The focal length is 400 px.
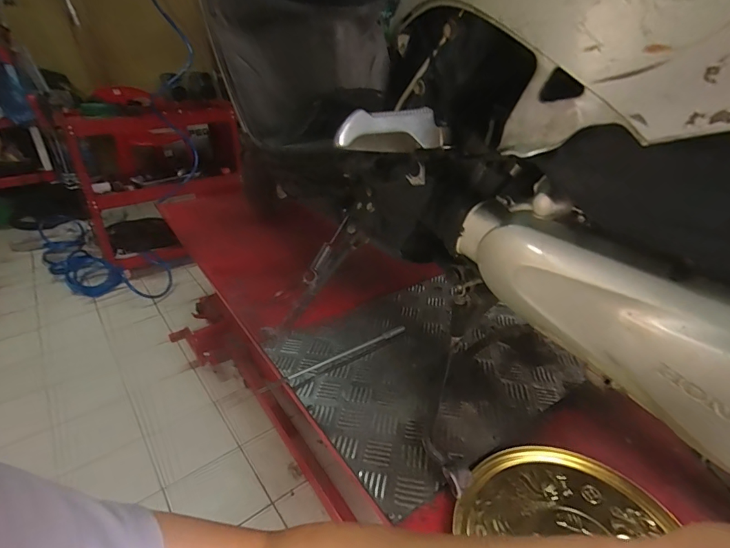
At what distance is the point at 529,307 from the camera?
1.418 feet

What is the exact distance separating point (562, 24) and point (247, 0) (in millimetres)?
633

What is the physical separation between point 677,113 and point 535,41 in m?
0.110

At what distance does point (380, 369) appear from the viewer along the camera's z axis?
69.2 centimetres

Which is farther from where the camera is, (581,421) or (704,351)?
(581,421)

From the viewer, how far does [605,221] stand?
1.126ft

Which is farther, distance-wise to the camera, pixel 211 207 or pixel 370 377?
pixel 211 207

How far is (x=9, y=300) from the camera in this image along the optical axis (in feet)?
4.918

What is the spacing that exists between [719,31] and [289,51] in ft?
2.662

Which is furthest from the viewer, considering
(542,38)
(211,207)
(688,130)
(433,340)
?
(211,207)

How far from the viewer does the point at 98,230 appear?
160.9 cm

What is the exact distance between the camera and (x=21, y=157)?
205.8cm

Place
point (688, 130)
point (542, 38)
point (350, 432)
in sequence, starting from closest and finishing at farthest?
point (688, 130) → point (542, 38) → point (350, 432)

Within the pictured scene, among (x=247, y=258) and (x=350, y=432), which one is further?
(x=247, y=258)

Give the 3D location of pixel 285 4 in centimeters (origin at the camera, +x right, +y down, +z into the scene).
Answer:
(-14.9, -50.5, 75.7)

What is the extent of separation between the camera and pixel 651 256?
1.076 feet

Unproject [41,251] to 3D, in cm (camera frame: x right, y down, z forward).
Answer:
(-139.3, -9.9, 173.8)

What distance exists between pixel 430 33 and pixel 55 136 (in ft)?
7.511

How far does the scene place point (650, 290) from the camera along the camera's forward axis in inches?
12.89

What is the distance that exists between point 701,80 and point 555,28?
3.88 inches

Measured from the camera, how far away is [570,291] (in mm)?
381

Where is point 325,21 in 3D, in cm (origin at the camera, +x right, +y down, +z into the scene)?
(-8.1, -51.4, 82.3)

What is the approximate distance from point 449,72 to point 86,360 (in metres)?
1.356
